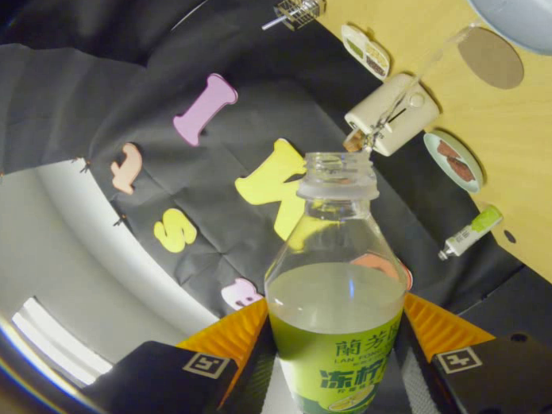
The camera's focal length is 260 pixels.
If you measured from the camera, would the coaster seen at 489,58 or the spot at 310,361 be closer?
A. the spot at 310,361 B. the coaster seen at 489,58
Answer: A
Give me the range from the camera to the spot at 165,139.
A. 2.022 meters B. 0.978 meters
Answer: B
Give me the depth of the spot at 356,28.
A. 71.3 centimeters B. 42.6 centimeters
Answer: B
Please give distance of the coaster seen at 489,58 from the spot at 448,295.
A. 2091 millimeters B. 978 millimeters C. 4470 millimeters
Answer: B
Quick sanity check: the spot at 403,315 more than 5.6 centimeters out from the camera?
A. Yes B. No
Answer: A
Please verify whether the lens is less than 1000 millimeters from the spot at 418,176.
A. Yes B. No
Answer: A
